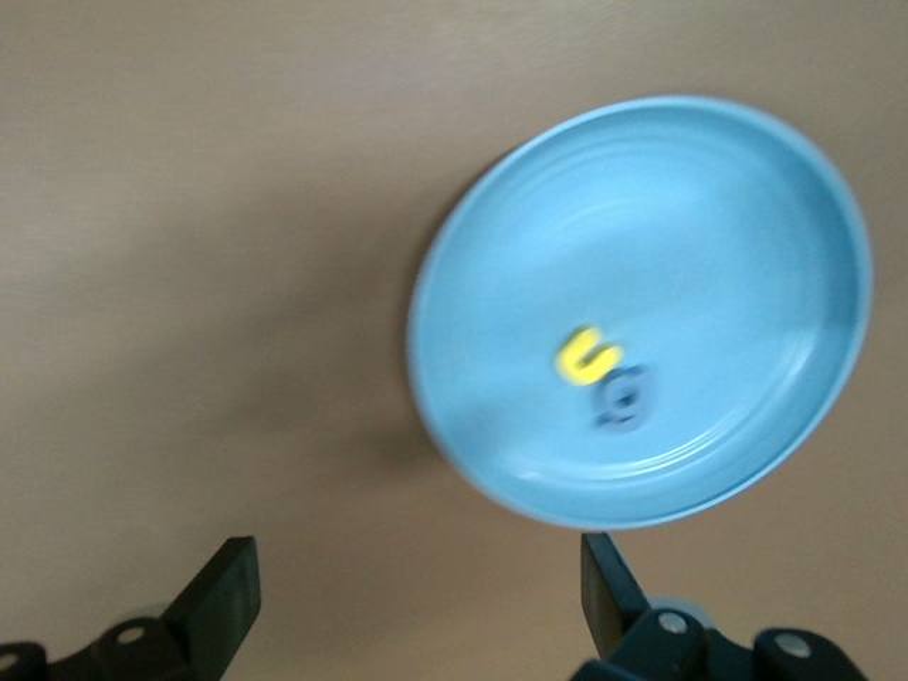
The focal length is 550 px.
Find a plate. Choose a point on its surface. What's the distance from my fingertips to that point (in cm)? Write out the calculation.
Where the fingertips would meet: at (421, 542), depth: about 16.4 cm
Plate: at (641, 304), depth: about 25.1 cm
Ahead = object depth - fingertip depth = 25.1 - 16.4 = 8.7 cm
Right of the fingertips: about 9.5 cm
Down from the fingertips: about -7.7 cm
Straight-line distance = sqrt(ahead^2 + right^2 + down^2) = sqrt(8.7^2 + 9.5^2 + (-7.7)^2) = 15.0 cm
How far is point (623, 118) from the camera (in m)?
0.21
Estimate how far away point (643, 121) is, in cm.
21.3
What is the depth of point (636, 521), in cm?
27.4
